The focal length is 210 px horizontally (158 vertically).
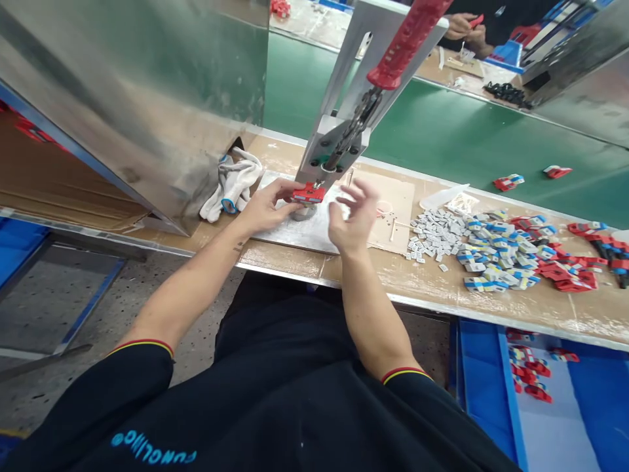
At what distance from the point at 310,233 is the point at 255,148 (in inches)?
11.70

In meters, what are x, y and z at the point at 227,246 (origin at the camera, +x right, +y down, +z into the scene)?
(-0.130, 0.020, 0.294)

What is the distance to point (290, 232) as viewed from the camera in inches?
14.77

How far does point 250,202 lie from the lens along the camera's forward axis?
0.304 metres

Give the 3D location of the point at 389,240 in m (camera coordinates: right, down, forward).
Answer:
(0.153, 0.014, 0.442)

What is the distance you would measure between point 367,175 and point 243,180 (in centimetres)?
29.5

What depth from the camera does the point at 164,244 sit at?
324 millimetres

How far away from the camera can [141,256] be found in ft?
3.089

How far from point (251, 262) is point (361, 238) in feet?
0.641

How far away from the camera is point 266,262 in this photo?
35.9cm

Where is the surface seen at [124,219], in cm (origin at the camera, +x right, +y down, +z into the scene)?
(-24.8, -2.9, 24.4)

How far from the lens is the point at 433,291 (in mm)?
431

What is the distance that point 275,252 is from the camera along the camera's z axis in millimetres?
370

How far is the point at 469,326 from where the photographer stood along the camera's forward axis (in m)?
0.630

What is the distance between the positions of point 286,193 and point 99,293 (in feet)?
3.267

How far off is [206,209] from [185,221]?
57mm

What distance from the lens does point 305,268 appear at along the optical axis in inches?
14.69
